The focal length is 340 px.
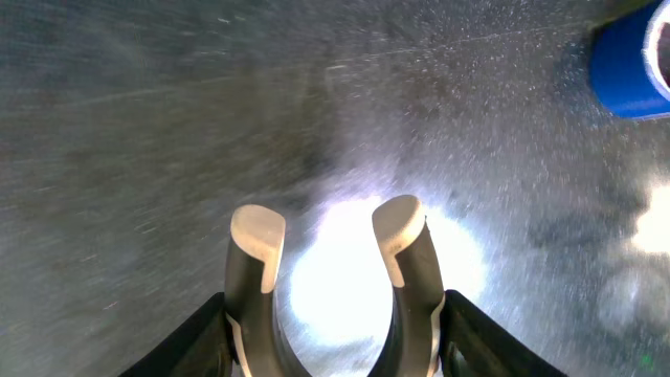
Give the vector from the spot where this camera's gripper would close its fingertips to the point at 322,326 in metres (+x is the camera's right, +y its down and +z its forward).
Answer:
(-0.004, 0.080, 0.191)

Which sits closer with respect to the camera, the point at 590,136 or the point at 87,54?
the point at 87,54

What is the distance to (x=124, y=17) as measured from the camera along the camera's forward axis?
26.4 centimetres

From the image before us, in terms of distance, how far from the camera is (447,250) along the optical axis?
288 millimetres

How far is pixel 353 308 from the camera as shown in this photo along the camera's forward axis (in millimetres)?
288

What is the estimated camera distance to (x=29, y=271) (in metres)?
0.275

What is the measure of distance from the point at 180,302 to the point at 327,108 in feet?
0.660

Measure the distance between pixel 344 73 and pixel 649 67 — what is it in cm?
21.4

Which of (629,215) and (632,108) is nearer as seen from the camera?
(632,108)

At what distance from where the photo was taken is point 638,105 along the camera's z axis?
0.833ft

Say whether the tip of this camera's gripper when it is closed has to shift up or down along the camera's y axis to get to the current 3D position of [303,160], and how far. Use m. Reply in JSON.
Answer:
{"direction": "up", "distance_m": 0.059}

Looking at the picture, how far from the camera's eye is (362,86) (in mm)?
276

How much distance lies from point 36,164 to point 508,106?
1.274ft

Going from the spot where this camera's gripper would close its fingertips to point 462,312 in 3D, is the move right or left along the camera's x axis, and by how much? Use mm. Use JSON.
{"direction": "right", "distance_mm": 33}

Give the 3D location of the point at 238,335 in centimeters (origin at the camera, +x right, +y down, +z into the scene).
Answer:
(-2.2, 3.6, 8.3)

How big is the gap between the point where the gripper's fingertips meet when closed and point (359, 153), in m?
0.196

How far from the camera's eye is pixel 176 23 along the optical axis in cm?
26.6

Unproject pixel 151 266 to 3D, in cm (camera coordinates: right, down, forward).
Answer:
(-14.6, 6.4, 27.9)

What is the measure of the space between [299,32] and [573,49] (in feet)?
0.747

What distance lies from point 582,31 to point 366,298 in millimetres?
287

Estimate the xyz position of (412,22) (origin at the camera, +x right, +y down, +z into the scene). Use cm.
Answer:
(6.9, -13.5, 27.4)

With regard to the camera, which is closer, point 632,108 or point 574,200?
point 632,108

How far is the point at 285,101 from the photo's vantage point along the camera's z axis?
27.4 cm

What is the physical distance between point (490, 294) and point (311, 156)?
19.5cm

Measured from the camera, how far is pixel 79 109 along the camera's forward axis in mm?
268
